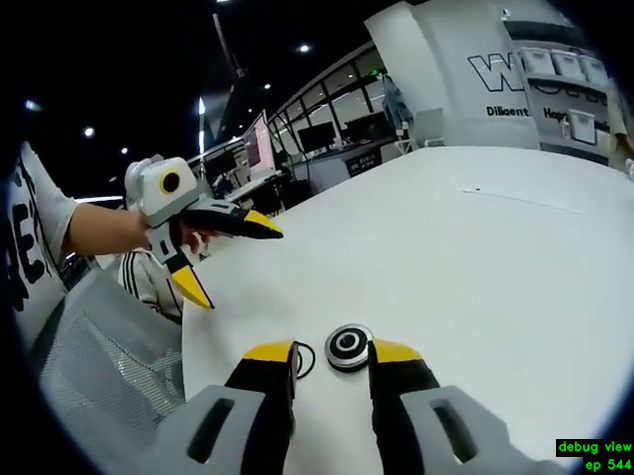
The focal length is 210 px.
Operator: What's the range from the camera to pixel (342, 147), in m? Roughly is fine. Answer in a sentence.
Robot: It's about 2.2 m away.
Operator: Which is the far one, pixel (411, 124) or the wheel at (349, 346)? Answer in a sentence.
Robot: That's pixel (411, 124).
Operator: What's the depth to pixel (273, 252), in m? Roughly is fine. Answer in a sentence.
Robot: I'd estimate 0.4 m.
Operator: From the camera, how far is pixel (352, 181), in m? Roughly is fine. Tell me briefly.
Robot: Somewhere near 0.7 m.
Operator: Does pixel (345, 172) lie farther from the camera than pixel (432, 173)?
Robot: Yes
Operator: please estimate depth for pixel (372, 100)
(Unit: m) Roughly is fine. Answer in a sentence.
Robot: Pixel (372, 100) sits about 2.8 m away.
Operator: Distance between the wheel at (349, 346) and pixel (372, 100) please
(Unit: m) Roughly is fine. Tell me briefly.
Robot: 3.6 m
